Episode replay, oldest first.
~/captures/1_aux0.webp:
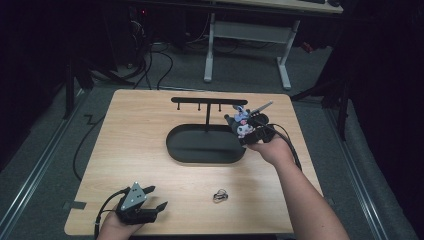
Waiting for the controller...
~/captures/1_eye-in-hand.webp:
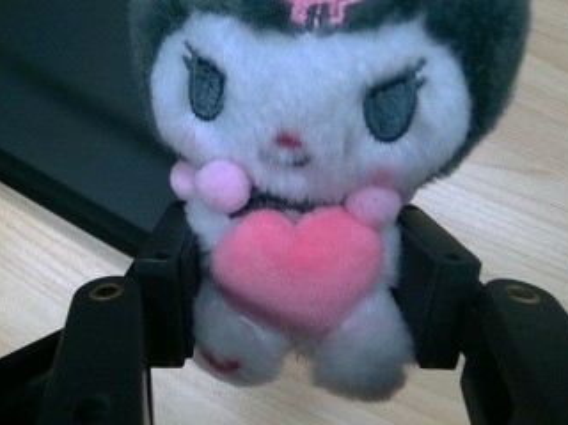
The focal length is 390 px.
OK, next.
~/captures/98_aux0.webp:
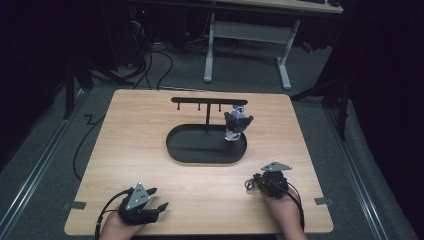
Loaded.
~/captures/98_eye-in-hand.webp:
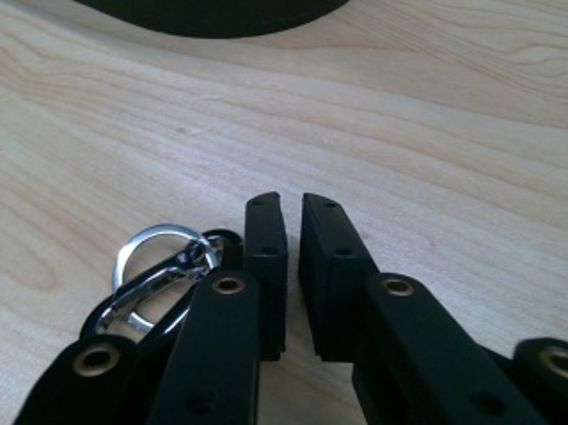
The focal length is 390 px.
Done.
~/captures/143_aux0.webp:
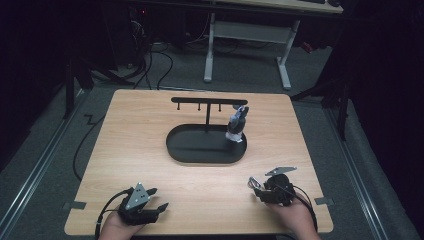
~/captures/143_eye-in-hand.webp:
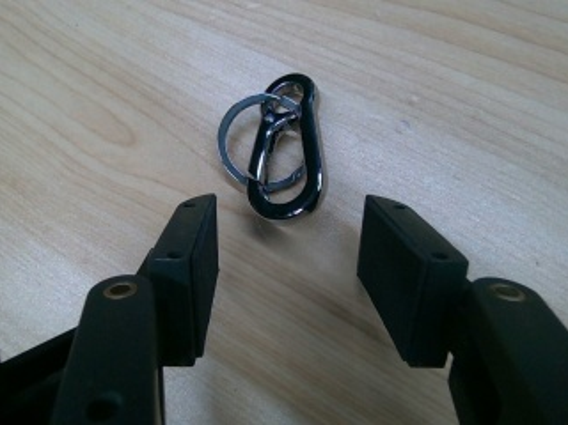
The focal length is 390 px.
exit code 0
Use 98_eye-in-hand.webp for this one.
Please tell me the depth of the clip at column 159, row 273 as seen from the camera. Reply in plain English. About 8.7 centimeters.
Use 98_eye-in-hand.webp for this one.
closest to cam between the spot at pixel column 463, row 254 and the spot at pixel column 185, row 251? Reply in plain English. Looks like the spot at pixel column 185, row 251.
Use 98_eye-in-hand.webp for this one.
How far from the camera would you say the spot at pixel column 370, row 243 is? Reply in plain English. Roughly 11.5 centimeters from the viewpoint.
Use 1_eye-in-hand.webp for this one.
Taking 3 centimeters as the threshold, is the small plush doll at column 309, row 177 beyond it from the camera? yes
